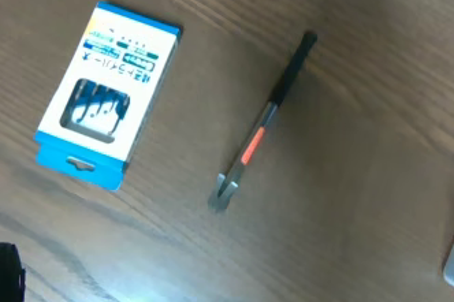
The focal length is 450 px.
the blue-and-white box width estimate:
0.077 metres
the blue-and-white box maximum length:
0.149 metres
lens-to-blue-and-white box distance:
0.377 metres
